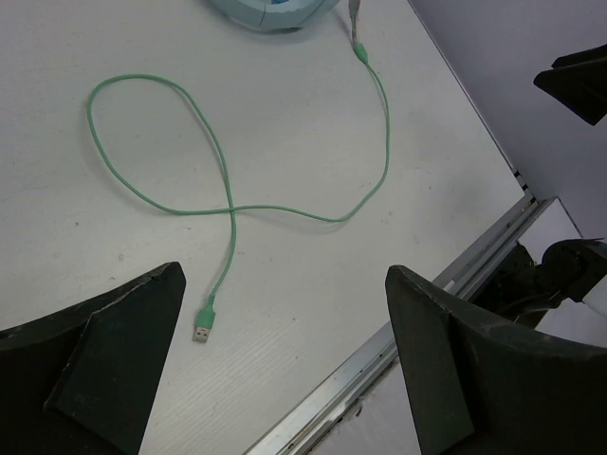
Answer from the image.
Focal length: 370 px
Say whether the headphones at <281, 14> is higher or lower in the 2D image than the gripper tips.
The headphones at <281, 14> is higher in the 2D image.
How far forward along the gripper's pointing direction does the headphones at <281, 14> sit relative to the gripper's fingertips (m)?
That'd be 0.402 m.
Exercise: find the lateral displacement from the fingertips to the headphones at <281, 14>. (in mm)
Maybe 16 mm left.
